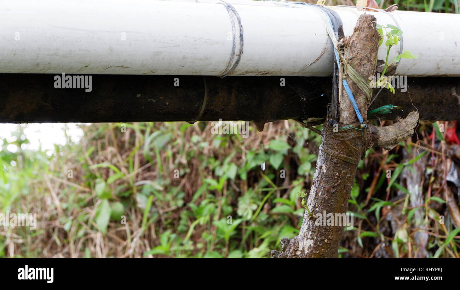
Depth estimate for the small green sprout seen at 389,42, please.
100.1 cm.
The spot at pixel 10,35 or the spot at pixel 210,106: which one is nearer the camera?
The spot at pixel 10,35.
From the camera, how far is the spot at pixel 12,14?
85.6 cm.
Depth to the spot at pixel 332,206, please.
102.4 cm.
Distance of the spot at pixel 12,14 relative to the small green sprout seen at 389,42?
54.0 cm.
